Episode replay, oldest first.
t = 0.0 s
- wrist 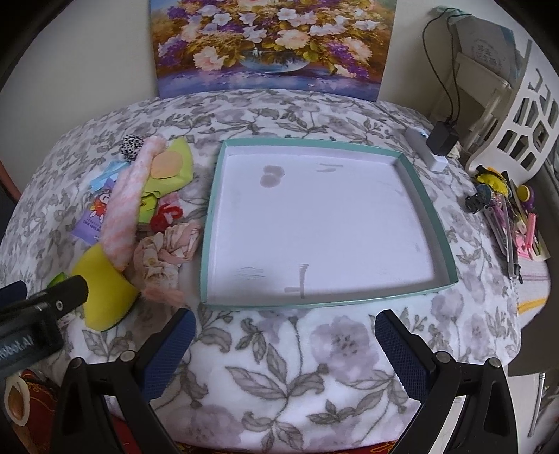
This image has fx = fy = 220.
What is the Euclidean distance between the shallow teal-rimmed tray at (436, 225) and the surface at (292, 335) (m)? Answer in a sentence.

A string stretched from the shallow teal-rimmed tray at (436, 225) to the surface at (292, 335) would measure 0.241 m.

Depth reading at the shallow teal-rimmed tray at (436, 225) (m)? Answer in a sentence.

The range from the camera to the shallow teal-rimmed tray at (436, 225) is 0.245 m.

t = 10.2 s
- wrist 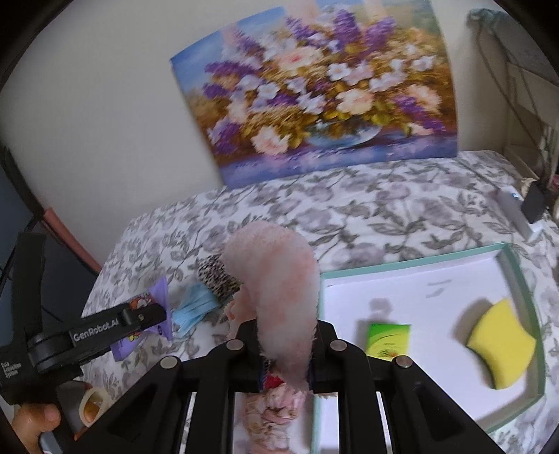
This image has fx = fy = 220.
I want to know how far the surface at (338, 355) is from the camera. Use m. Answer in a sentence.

The surface at (338, 355) sits 0.068 m from the camera.

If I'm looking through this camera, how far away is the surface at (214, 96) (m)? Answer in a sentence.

The depth at the surface at (214, 96) is 0.411 m.

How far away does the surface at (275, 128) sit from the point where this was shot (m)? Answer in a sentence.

The depth at the surface at (275, 128) is 0.444 m.

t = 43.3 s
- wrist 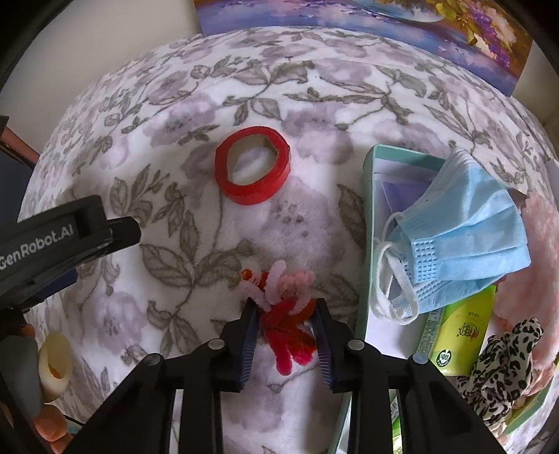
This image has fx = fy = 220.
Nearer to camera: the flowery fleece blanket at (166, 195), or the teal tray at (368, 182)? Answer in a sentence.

Of the flowery fleece blanket at (166, 195) and the teal tray at (368, 182), the shallower in depth is the teal tray.

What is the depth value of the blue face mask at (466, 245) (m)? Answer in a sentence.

The estimated depth of the blue face mask at (466, 245) from the camera is 0.072 m.

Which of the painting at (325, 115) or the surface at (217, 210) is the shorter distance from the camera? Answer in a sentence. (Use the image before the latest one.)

Between the surface at (217, 210) and the painting at (325, 115), the nearer to the camera turns out to be the painting at (325, 115).

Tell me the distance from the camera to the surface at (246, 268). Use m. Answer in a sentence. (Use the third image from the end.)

Measured from the camera, the surface at (246, 268) is 0.224 m away.

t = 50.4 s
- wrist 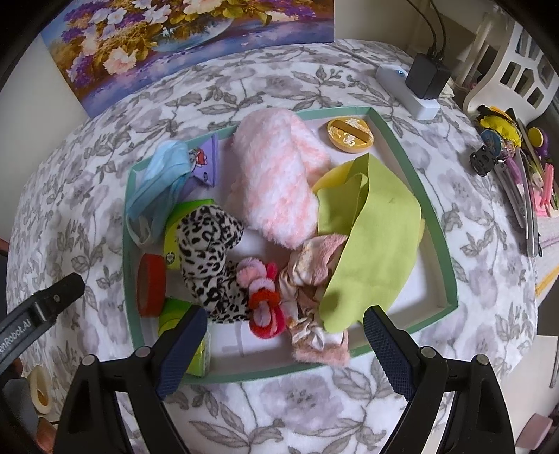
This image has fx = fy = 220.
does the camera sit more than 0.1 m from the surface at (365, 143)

yep

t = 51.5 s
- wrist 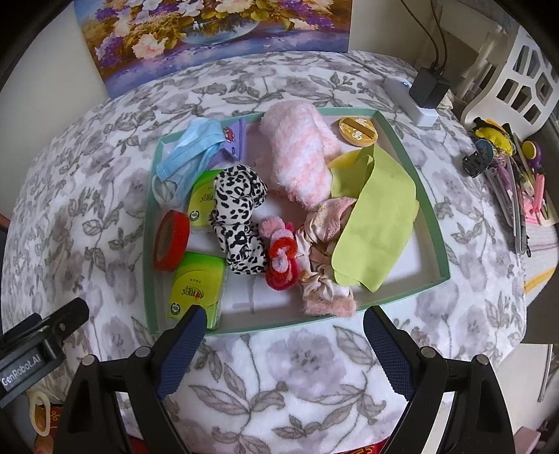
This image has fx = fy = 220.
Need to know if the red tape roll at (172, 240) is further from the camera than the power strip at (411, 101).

nope

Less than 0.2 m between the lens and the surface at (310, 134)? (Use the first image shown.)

nope

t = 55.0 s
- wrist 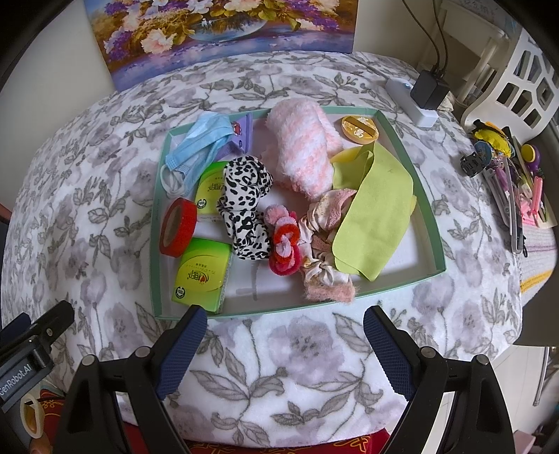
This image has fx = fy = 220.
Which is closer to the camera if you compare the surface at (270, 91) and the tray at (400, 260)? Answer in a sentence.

Comparing how far the surface at (270, 91) and the tray at (400, 260) are from the camera, the nearer is the tray at (400, 260).

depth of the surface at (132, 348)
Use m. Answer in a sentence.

The distance between the camera and the surface at (132, 348) comes out to 0.175 m.

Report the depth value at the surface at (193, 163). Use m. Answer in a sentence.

The z-distance from the camera to the surface at (193, 163) is 0.218 m.

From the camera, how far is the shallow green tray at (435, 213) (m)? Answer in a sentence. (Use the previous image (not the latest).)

The shallow green tray at (435, 213) sits 0.187 m from the camera.

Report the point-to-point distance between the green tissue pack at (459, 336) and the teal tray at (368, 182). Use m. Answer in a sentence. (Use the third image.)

The green tissue pack at (459, 336) and the teal tray at (368, 182) are 0.109 m apart.

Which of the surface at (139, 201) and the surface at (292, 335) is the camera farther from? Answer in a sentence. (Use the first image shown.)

From the camera's viewpoint, the farther of the surface at (139, 201) and the surface at (292, 335) is the surface at (139, 201).

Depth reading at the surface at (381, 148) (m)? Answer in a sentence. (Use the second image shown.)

The surface at (381, 148) is at a depth of 0.421 m.

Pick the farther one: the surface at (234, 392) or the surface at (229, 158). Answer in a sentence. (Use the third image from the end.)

Measured from the camera, the farther of the surface at (234, 392) and the surface at (229, 158) is the surface at (229, 158).

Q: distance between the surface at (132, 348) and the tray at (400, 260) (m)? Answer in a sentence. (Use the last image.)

A string stretched from the surface at (132, 348) to the tray at (400, 260) would measure 0.319 m.

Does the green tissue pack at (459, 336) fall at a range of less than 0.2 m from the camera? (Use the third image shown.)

yep

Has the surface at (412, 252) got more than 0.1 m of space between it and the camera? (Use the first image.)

yep

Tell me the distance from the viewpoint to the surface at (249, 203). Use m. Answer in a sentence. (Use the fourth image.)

Relative to the camera, the surface at (249, 203) sits at a depth of 0.133 m.

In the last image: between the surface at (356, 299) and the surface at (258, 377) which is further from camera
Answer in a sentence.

Between the surface at (356, 299) and the surface at (258, 377), the one lying at greater depth is the surface at (356, 299).

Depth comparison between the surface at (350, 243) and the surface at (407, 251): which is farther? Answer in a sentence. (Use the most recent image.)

Depth comparison of the surface at (350, 243) and the surface at (407, 251): the farther is the surface at (407, 251).

